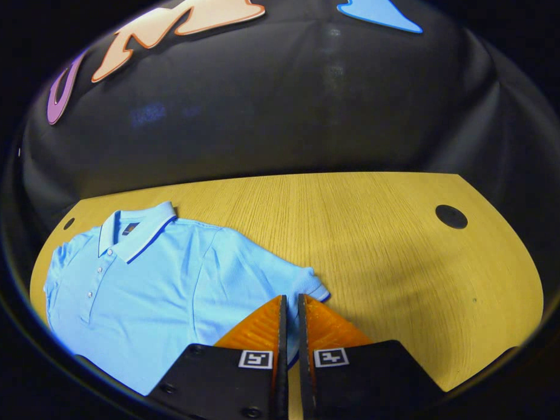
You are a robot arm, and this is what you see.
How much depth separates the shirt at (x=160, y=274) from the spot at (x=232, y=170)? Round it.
Approximately 0.18 metres.
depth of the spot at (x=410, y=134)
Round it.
Approximately 0.28 metres.
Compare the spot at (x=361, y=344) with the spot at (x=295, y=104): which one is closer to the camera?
The spot at (x=361, y=344).
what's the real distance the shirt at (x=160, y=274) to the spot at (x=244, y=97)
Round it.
Approximately 0.30 metres.
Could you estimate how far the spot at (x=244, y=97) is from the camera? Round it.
Approximately 0.25 metres.
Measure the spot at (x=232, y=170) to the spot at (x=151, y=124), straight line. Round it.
Approximately 0.20 metres.
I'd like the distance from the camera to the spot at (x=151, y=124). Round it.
Approximately 0.27 metres.
